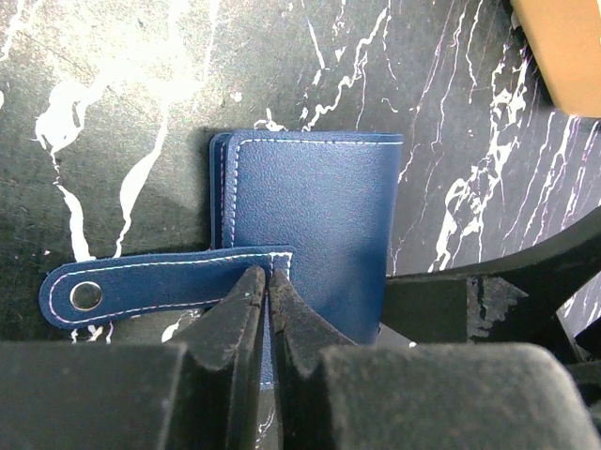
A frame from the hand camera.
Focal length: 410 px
How far from the camera would you say the spot at 464,352 is? (in centimetres) -> 3.5
Which is nearest the camera out of the spot at 129,123 and the spot at 216,320? -> spot at 216,320
Camera distance of the spot at 467,142? (in centimetres) -> 24.7
Is the camera closer to the spot at 4,27 than to the spot at 274,104? -> Yes
